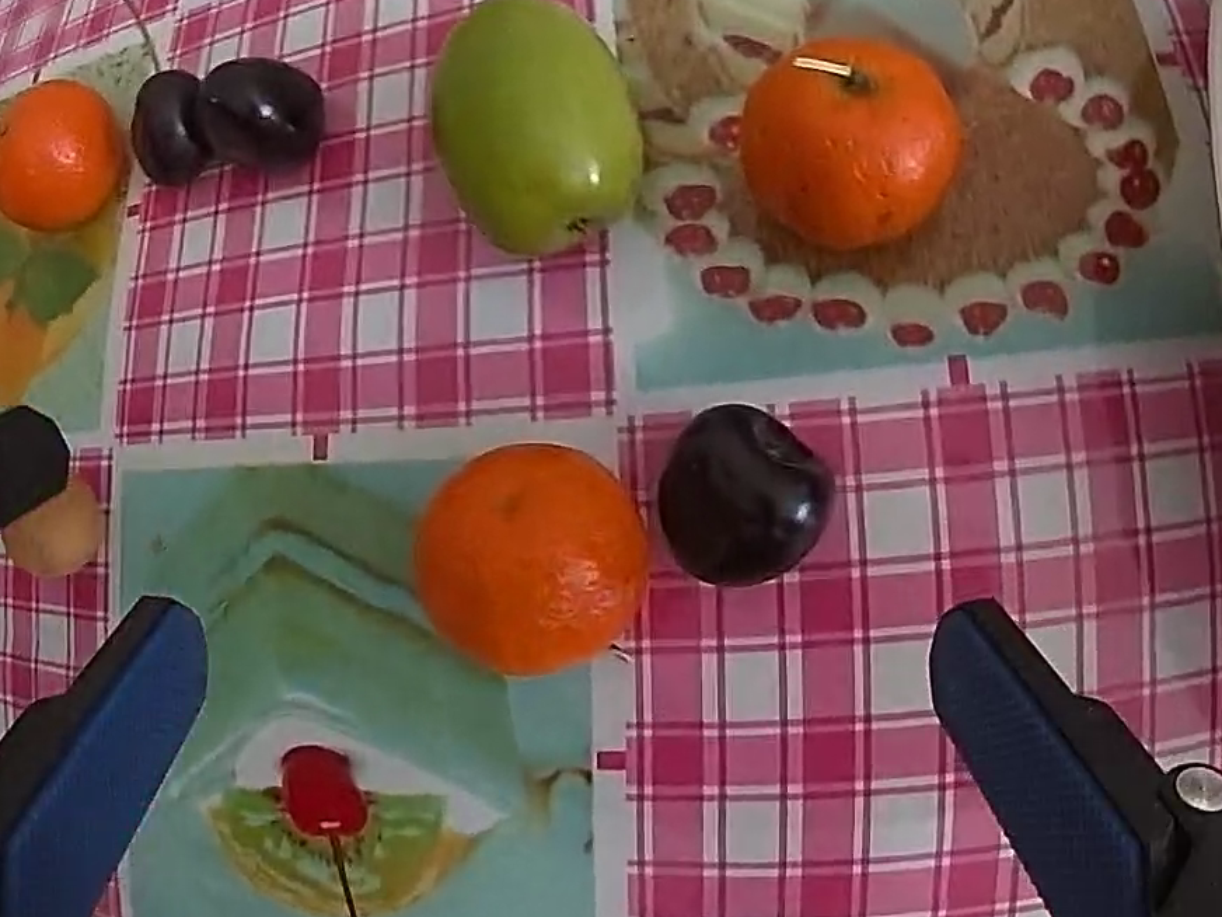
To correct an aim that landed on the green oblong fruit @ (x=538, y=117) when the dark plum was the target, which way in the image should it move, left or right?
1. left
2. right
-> 2.
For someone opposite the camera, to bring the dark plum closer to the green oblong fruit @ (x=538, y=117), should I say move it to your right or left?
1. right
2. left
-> 1.
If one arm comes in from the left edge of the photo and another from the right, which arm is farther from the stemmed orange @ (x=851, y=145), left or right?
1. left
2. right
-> 1.
